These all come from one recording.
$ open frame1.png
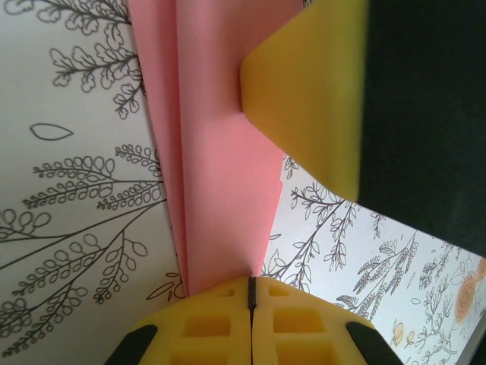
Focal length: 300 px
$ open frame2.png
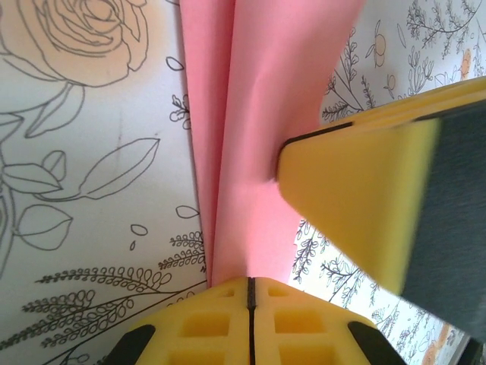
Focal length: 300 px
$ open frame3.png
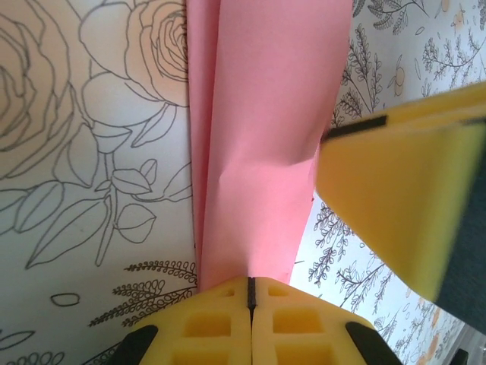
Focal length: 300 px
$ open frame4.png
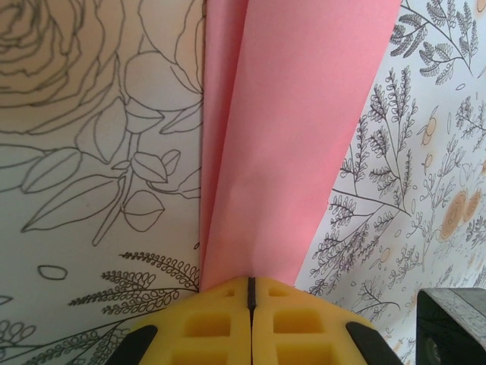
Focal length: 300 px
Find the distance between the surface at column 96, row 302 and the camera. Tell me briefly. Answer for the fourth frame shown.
About 0.065 m.
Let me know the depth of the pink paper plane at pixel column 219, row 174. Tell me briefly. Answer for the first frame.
Depth: 0.080 m.
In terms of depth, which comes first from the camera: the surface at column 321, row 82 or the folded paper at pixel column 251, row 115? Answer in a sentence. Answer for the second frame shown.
That's the folded paper at pixel column 251, row 115.
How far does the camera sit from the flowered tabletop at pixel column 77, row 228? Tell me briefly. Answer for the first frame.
Roughly 0.065 m from the viewpoint.
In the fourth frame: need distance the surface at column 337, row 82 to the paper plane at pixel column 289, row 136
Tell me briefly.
Around 0.024 m.
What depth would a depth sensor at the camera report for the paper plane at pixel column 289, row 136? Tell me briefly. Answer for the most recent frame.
Depth: 0.082 m.
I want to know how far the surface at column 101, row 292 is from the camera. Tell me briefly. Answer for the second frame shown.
Estimated at 0.067 m.
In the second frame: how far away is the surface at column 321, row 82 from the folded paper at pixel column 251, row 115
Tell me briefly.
0.040 m or so.
